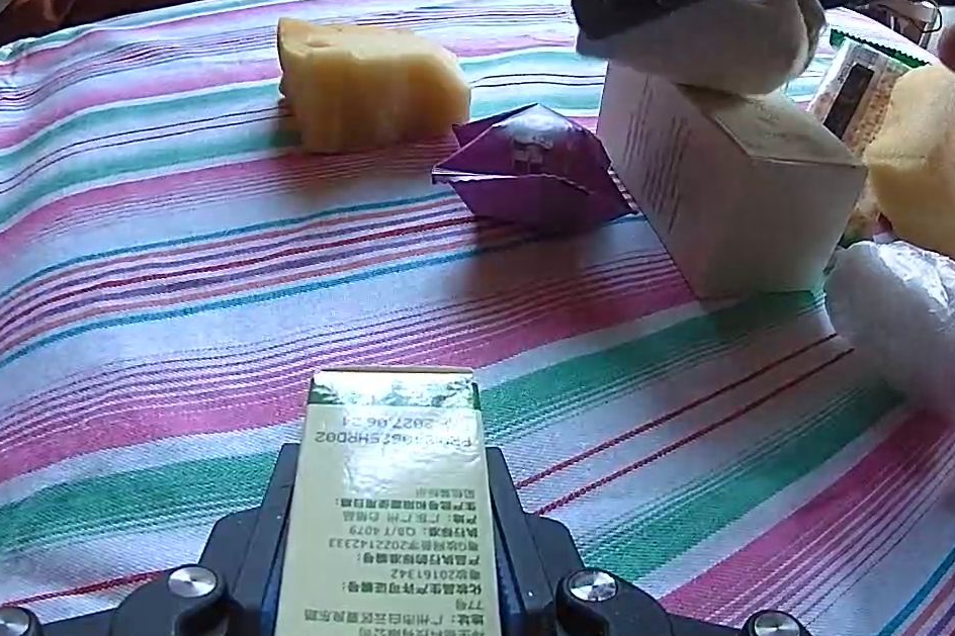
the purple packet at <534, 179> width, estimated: 5 cm
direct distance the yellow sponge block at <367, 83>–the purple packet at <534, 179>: 7 cm
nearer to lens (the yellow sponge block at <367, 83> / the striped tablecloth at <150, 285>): the striped tablecloth
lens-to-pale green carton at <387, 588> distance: 8 cm
